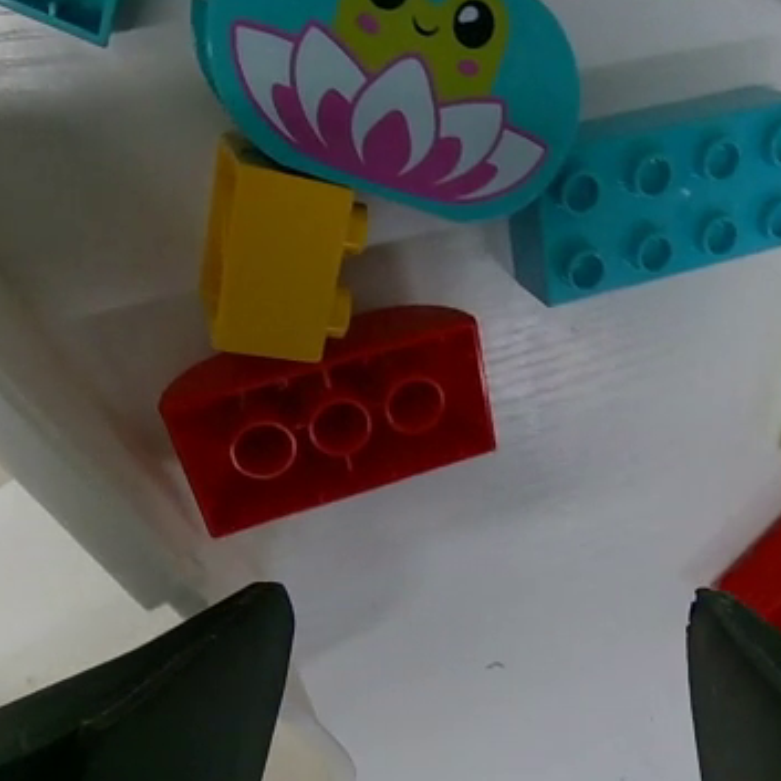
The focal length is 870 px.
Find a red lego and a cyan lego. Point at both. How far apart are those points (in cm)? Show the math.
Red lego: at (275, 436), depth: about 17.7 cm
Cyan lego: at (682, 186), depth: about 18.0 cm
Difference across the image: about 9.9 cm
Depth difference = 18.0 - 17.7 = 0.3 cm
Total distance = sqrt(difference across the image^2 + depth difference^2) = sqrt(9.9^2 + 0.3^2) = 9.9 cm
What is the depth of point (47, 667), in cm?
20.3
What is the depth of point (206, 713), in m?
0.11
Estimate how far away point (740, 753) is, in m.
0.11
